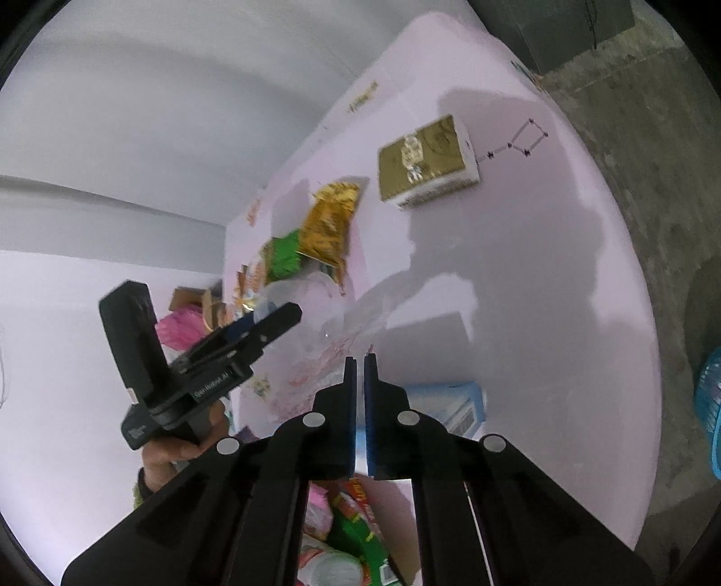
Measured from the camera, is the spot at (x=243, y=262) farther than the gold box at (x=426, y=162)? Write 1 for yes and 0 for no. 1
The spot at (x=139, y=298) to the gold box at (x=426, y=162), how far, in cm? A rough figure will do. About 22 cm, straight-line.
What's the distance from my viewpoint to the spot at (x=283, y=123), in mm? Estimated at 669 mm.
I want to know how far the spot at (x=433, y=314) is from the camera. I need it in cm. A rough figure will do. The spot at (x=433, y=314) sits about 21 cm away.
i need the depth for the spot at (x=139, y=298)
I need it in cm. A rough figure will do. The camera is 14 cm from the spot at (x=139, y=298).
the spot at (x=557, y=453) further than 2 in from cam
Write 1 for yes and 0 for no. 1
